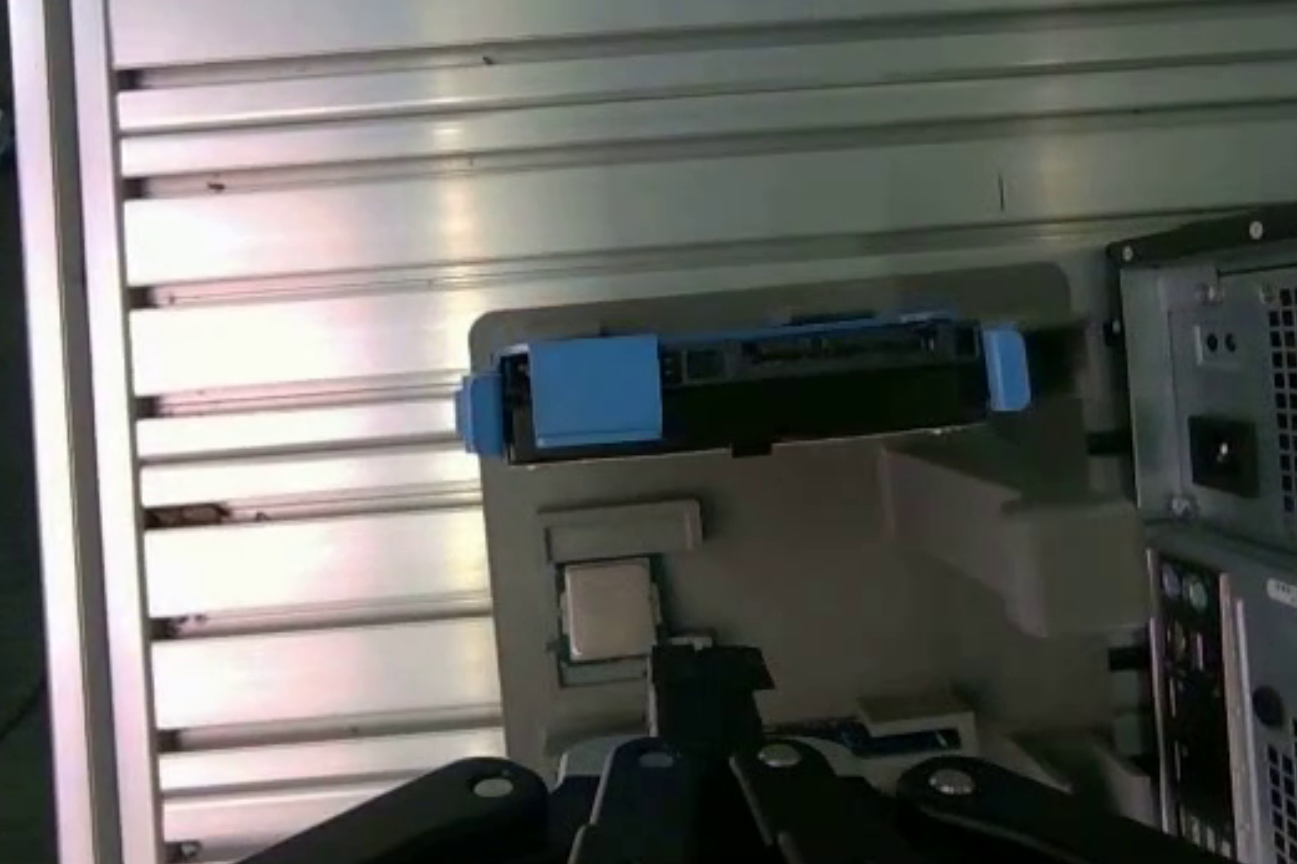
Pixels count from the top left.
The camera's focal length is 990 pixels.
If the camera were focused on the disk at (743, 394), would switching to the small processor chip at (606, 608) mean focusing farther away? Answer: yes
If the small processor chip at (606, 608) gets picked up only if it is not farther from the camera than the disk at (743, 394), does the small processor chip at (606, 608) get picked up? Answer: no
